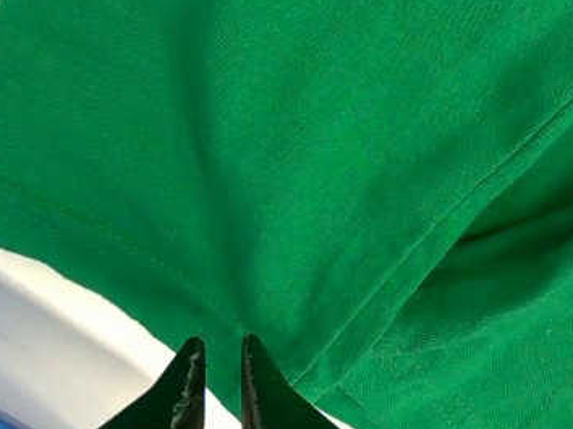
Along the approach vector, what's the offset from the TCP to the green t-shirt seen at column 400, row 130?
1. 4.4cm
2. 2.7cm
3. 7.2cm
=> 2
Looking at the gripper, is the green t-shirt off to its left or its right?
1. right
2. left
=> 1
